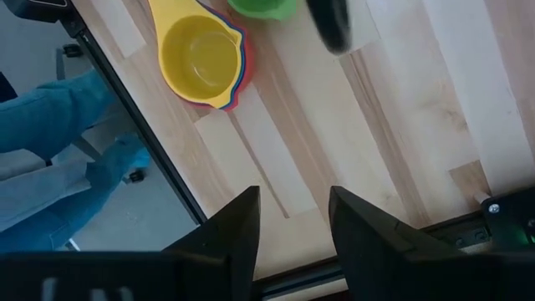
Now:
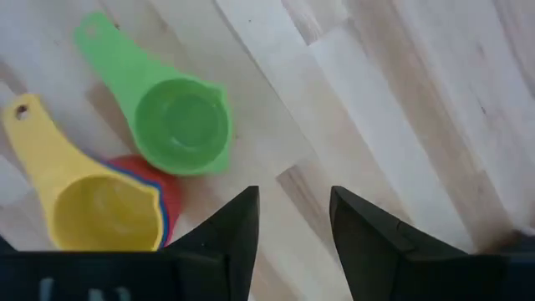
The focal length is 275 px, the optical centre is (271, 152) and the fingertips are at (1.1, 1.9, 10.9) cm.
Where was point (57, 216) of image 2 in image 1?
[165, 48]
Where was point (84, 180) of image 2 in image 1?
[188, 20]
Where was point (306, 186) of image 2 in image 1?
[366, 69]
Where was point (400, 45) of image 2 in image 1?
out of view
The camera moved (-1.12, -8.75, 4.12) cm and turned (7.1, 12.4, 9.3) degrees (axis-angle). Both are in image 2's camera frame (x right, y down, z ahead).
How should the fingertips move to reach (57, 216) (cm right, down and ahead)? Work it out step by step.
In image 1: (165, 48)
Lens distortion: small
Corrected for the turn = (165, 48) rotated by (-7.1, -12.4, -9.3) degrees = (80, 100)
Shift in y = 100 − 216 = -116 px
Pixels from centre = 100 − 152 = -52 px
Depth = (focal length × move down − pixels from centre × move ahead) / shift = (275 × (-8.75) − (-52) × 4.12) / (-116) = (-2406.25 − (-214.24)) / (-116) = -2192.01 / (-116) = 18.9 cm
Right of the camera ≈ -15.0 cm
Down from the camera ≈ 4.4 cm
From the fingertips = (right, down, depth) − fingertips = (-15.0, 4.4, 18.9) − (1.1, 1.9, 10.9) = (-16.1, 2.5, 8.0) cm
Would the fingertips close on that exact spot? no
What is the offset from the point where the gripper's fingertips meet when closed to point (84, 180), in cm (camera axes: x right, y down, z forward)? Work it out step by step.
In image 1: (188, 20)
Lens distortion: small
Corrected for the turn = (188, 20) rotated by (-7.1, -12.4, -9.3) degrees = (104, 69)
Shift in y = 69 − 180 = -111 px
Pixels from centre = 69 − 152 = -83 px
Depth = (focal length × move down − pixels from centre × move ahead) / shift = (275 × (-8.75) − (-83) × 4.12) / (-111) = (-2406.25 − (-341.96)) / (-111) = -2064.29 / (-111) = 18.6 cm
Right of the camera ≈ -12.8 cm
Down from the camera ≈ 1.9 cm
From the fingertips = (right, down, depth) − fingertips = (-12.8, 1.9, 18.6) − (1.1, 1.9, 10.9) = (-13.9, 0.0, 7.7) cm
Would the fingertips close on that exact spot? no
